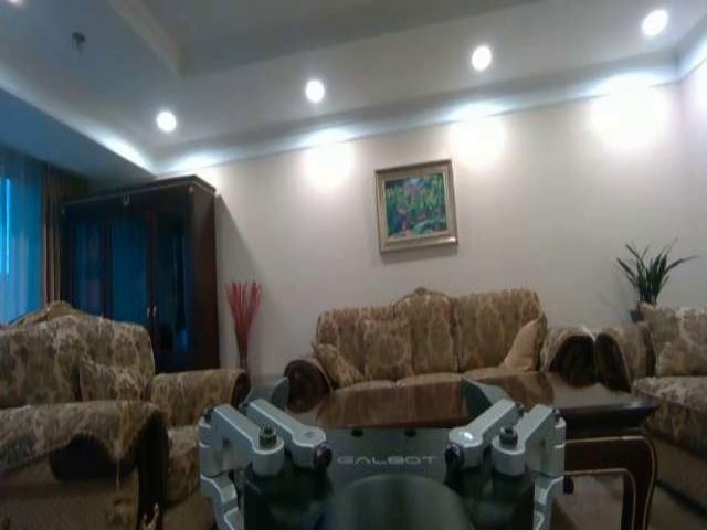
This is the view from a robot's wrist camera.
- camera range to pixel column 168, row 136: 3.8 m
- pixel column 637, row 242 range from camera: 3.3 m
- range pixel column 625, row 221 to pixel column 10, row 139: 5.6 m
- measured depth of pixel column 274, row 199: 3.8 m
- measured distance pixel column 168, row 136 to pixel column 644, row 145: 4.8 m
